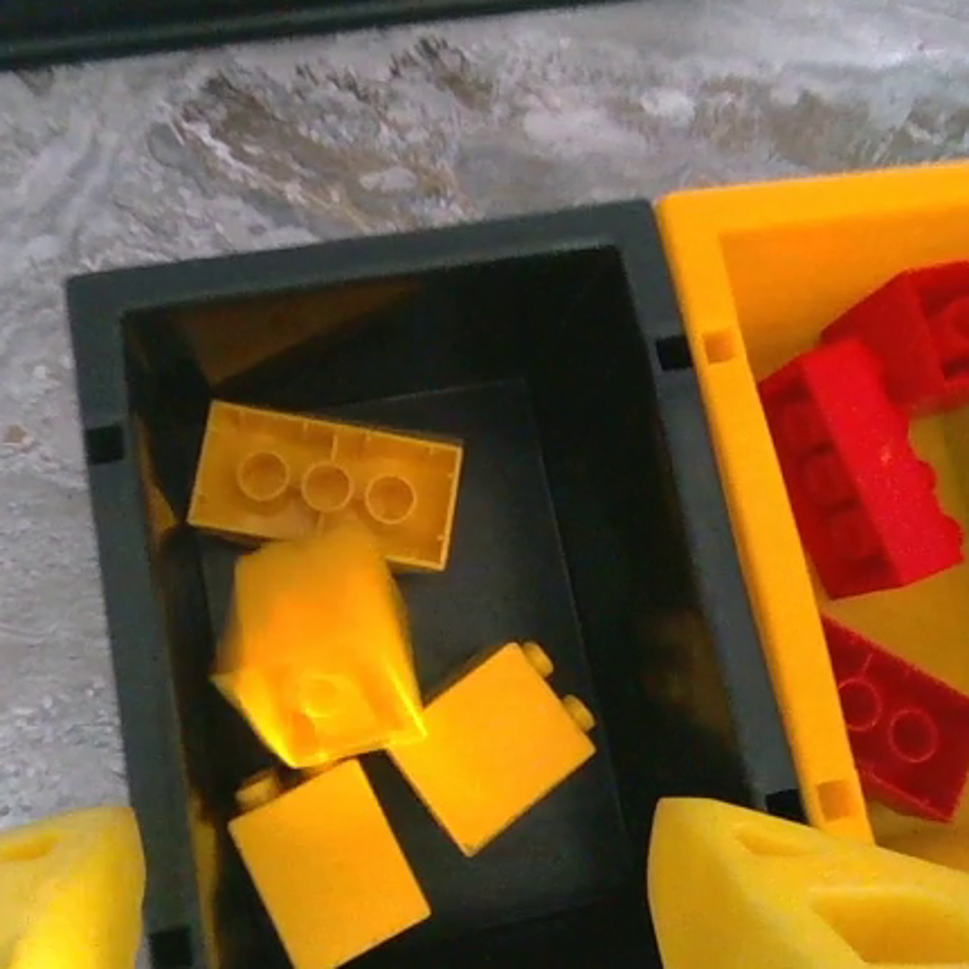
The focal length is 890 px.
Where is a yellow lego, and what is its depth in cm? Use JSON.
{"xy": [282, 475], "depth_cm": 21.9}
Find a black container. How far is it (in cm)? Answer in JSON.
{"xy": [520, 338], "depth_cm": 22.1}
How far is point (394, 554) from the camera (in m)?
0.218
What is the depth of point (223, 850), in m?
0.178
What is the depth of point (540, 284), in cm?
19.3
